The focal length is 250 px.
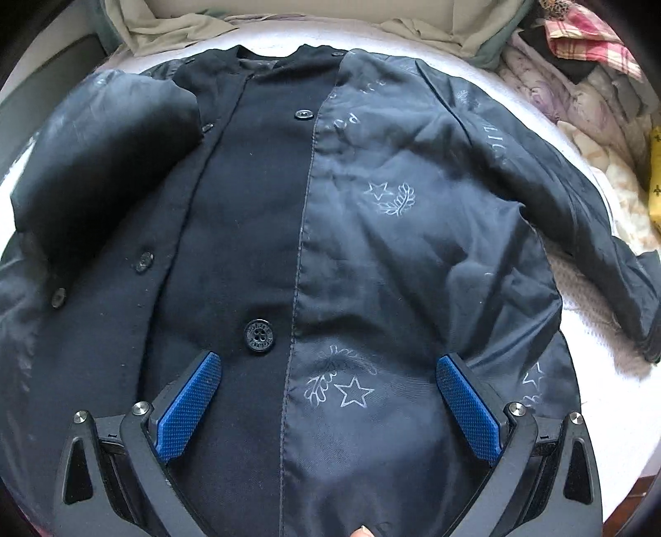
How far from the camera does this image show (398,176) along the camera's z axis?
0.418 feet

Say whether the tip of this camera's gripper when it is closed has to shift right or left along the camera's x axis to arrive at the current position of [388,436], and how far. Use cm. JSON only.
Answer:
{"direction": "right", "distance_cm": 1.9}

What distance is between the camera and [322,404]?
77mm

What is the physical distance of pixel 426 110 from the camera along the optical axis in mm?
144

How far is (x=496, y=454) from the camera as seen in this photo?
5.0cm

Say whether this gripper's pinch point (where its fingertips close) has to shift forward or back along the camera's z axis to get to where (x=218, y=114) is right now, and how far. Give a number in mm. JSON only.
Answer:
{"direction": "forward", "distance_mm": 30}

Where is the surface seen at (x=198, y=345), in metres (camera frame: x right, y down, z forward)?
(-0.050, 0.024, 0.087)

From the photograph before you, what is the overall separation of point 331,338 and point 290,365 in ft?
0.06

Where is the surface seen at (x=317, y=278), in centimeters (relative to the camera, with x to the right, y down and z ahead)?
(-0.4, -0.1, 9.9)

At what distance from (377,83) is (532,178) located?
0.15m

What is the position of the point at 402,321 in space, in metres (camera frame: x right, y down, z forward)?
(0.027, 0.014, 0.089)

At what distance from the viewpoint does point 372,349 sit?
8.7cm

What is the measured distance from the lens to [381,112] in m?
0.14

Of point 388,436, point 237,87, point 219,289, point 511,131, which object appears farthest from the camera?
point 237,87

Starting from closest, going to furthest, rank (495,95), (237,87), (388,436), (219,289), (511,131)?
(388,436)
(219,289)
(511,131)
(237,87)
(495,95)

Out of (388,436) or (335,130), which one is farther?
(335,130)

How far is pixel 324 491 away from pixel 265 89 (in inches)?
11.09

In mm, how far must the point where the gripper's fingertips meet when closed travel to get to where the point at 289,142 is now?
128

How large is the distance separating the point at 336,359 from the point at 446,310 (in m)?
0.05

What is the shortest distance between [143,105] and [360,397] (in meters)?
0.19

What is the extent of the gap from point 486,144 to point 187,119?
202mm

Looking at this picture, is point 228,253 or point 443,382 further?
point 228,253

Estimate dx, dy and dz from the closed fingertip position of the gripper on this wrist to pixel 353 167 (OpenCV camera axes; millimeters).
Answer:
(14, -101, 3)

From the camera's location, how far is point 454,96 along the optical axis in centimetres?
15.8

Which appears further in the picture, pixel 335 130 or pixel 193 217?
pixel 335 130

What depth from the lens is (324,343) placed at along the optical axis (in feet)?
0.29

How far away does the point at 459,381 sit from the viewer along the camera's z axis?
0.08 metres
